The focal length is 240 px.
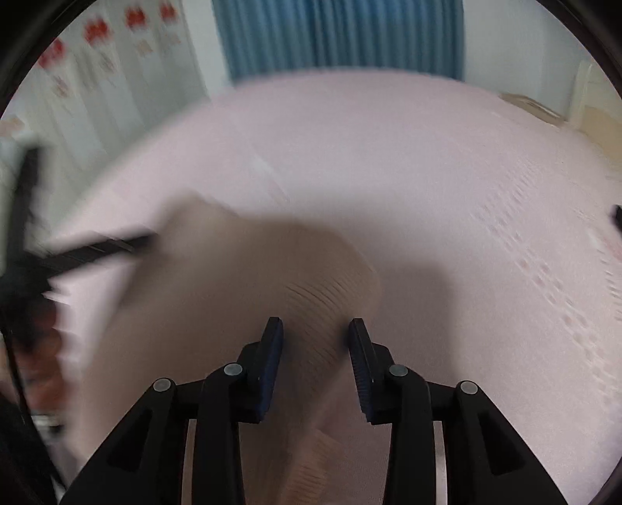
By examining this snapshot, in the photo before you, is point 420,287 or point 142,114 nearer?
point 420,287

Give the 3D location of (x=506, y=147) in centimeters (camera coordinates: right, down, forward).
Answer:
(39.4, -24.3, 33.1)

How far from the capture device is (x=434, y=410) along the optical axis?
60 millimetres

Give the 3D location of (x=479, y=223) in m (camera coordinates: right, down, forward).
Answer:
(0.180, -0.045, 0.216)

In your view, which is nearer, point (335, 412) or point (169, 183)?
point (335, 412)

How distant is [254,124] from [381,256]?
1.596 feet

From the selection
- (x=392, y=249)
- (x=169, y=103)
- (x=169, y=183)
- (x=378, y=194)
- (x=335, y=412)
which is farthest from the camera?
(x=169, y=103)

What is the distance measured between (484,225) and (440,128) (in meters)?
0.290

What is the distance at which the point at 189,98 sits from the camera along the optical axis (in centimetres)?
152.5

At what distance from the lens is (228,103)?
76.3 cm

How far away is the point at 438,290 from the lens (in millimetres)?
178

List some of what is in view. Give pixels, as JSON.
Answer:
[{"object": "garment", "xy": [233, 280]}]

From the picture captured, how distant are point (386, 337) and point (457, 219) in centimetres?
15.6

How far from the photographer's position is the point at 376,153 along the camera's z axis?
12.74 inches

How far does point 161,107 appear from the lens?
127.5cm

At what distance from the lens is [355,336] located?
0.331ft

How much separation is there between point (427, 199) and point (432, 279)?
11.2 cm

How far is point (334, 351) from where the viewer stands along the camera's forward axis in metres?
0.112
